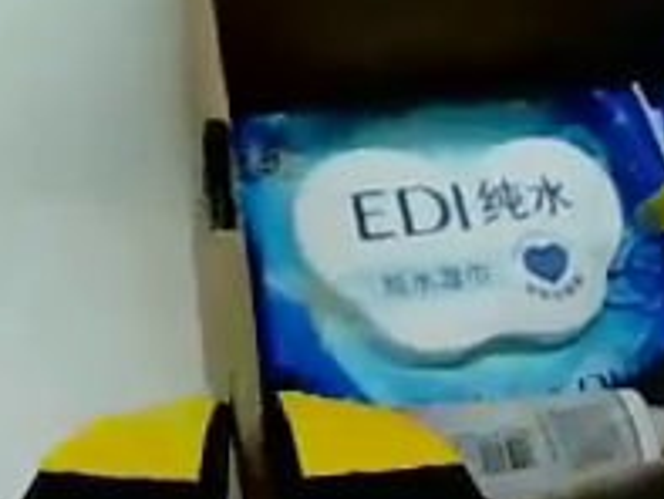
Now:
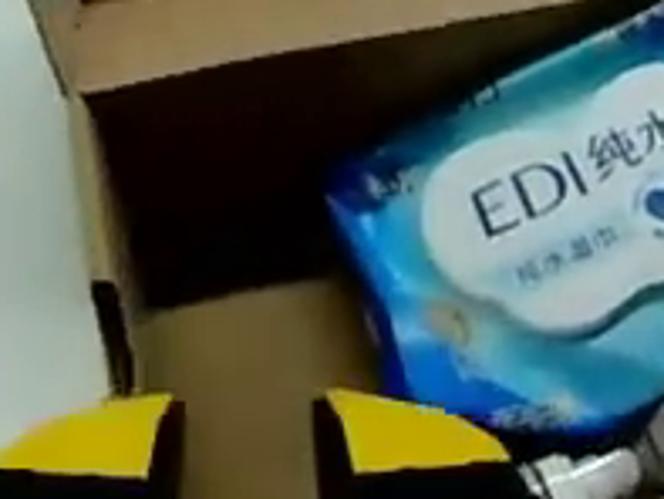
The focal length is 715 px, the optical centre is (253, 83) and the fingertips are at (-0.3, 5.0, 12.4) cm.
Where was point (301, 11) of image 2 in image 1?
out of view
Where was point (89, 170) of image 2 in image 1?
[204, 27]
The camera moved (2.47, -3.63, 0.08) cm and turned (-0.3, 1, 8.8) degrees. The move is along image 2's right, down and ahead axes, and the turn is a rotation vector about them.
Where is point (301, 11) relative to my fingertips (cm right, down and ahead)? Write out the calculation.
Same point in image 1: out of view, so can't triangulate
Depth by eye ~ 25.9 cm
Right of the camera = (x - centre x) * depth / focal length = (301 - 253) * 25.9 / 715 = 1.7 cm
Down from the camera = (y - centre y) * depth / focal length = (11 - 83) * 25.9 / 715 = -2.6 cm
From the fingertips = (right, down, depth) - fingertips = (1.7, -2.6, 25.9) - (-0.3, 5.0, 12.4) = (2.0, -7.6, 13.5) cm
Between the fingers? no
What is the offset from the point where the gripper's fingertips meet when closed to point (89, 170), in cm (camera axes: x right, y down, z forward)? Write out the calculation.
Same point in image 1: (204, 27)
Lens distortion: small
With the camera's turn undone = (204, 27) rotated by (0.3, -1, -8.8) degrees = (183, 32)
Shift in y = 32 - 170 = -138 px
Pixels from centre = 32 - 83 = -51 px
Depth = (focal length * move down - pixels from centre * move ahead) / shift = (715 * (-3.63) - (-51) * 0.08) / (-138) = (-2595.45 - (-4.08)) / (-138) = -2591.37 / (-138) = 18.8 cm
Right of the camera = (x - centre x) * depth / focal length = (89 - 253) * 18.8 / 715 = -4.3 cm
Down from the camera = (y - centre y) * depth / focal length = (170 - 83) * 18.8 / 715 = 2.3 cm
From the fingertips = (right, down, depth) - fingertips = (-4.3, 2.3, 18.8) - (-0.3, 5.0, 12.4) = (-4.0, -2.7, 6.4) cm
Between the fingers? no
